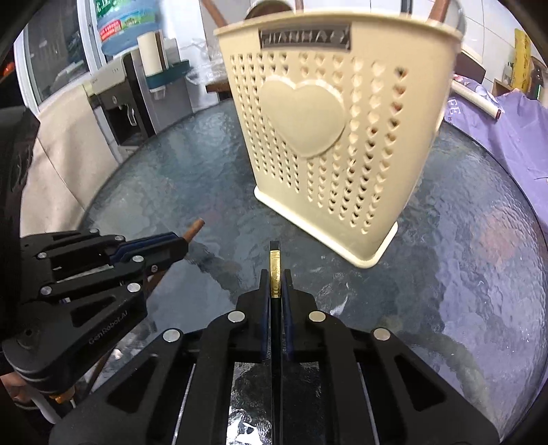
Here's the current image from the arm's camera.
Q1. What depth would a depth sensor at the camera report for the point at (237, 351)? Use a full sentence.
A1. The camera sees the point at (237, 351) at a depth of 6.4 cm.

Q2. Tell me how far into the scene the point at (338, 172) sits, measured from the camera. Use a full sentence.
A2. The point at (338, 172) is at a depth of 10.3 cm.

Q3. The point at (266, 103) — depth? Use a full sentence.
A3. The point at (266, 103) appears at a camera distance of 10.6 cm.

